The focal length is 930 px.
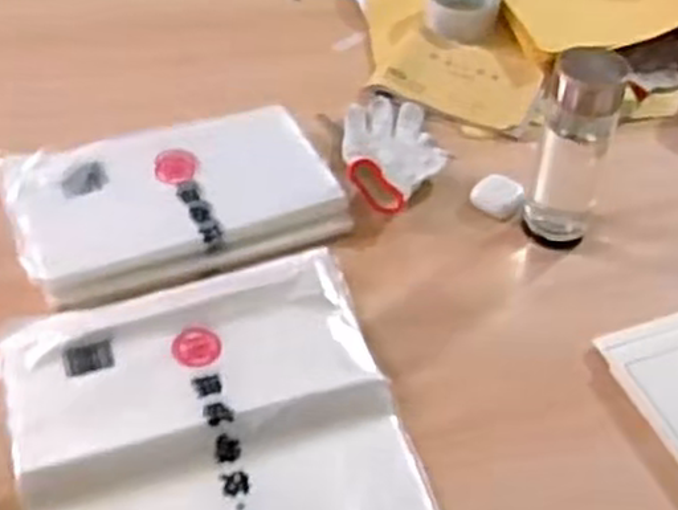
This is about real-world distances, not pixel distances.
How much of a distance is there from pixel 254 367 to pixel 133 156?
0.276 m

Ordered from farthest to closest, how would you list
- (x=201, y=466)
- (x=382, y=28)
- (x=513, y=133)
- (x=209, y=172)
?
(x=382, y=28) → (x=513, y=133) → (x=209, y=172) → (x=201, y=466)

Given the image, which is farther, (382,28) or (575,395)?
(382,28)

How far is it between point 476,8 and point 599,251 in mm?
401

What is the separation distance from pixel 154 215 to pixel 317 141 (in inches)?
8.75

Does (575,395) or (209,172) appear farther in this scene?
(209,172)

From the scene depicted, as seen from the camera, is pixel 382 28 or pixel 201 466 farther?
pixel 382 28

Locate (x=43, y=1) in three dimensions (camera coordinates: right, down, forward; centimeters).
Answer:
(-36.3, -31.0, 118.3)

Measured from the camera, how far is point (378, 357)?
801 millimetres

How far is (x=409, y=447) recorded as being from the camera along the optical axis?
739 mm

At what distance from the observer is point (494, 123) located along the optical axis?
104.8 centimetres

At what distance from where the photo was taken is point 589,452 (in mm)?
738

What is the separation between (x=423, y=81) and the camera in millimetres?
1088

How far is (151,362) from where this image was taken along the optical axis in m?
0.793

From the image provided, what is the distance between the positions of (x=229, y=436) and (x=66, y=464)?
123mm

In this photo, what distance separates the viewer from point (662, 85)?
1116 millimetres

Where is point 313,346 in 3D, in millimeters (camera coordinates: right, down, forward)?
(-22, 80, 810)

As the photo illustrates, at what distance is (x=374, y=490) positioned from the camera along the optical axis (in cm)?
70.7

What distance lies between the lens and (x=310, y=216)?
898mm

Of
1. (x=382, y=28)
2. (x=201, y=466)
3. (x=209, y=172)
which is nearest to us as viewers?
(x=201, y=466)

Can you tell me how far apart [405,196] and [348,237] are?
71 mm

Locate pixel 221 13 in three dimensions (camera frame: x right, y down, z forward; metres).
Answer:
(-0.148, -0.306, 1.212)

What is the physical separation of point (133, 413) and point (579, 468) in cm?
36.1
